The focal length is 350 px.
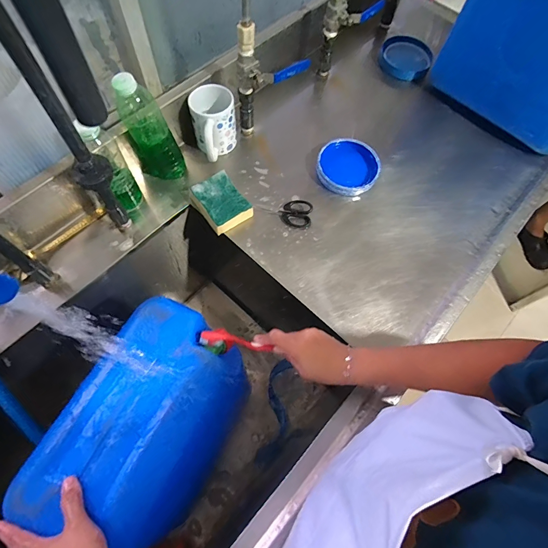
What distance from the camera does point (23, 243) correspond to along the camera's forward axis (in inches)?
22.63

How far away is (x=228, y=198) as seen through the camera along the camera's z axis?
623 millimetres

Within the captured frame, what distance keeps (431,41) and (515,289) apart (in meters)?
1.091

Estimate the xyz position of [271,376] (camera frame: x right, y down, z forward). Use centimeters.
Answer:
(-0.6, 25.8, 87.7)

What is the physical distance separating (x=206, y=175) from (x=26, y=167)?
30.1 cm

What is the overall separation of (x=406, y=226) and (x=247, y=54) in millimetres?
409

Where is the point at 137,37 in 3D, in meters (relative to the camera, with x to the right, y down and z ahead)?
(-0.231, -0.399, 0.586)

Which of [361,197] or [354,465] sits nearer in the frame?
[354,465]

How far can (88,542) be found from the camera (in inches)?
13.76

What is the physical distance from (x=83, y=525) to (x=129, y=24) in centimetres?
69.6

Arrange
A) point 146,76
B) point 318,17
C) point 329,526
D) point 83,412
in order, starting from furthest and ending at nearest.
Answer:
point 318,17 → point 146,76 → point 83,412 → point 329,526

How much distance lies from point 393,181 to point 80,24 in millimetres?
609

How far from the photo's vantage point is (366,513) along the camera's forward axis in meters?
0.250

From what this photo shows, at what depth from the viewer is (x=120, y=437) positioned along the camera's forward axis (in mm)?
423

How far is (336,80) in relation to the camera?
0.821 meters

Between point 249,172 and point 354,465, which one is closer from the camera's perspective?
point 354,465

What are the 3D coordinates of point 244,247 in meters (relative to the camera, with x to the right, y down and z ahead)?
(-0.052, -0.046, 0.614)

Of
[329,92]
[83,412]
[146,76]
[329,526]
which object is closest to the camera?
[329,526]

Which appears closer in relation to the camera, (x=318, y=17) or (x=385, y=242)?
(x=385, y=242)

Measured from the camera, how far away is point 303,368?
48.8 cm

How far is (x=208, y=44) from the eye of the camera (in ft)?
2.345

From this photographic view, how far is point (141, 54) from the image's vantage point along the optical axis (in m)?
0.611

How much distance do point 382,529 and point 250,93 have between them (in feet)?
2.143
